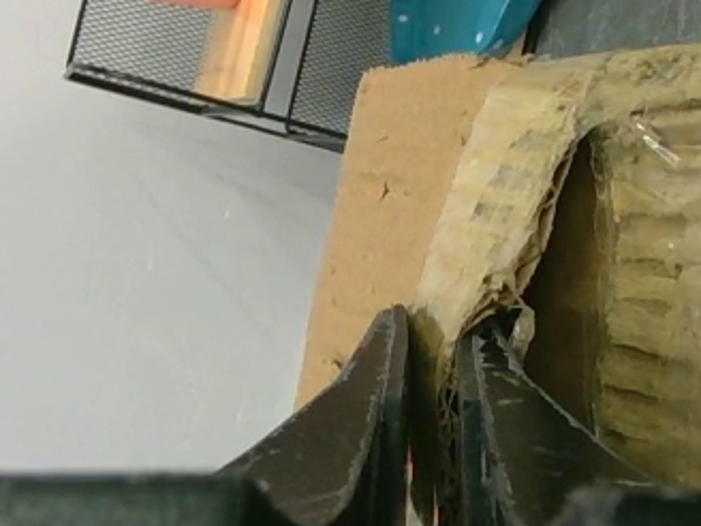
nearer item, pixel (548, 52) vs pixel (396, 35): Pixel (548, 52).
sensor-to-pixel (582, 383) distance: 13 cm.
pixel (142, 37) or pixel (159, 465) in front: Pixel (142, 37).
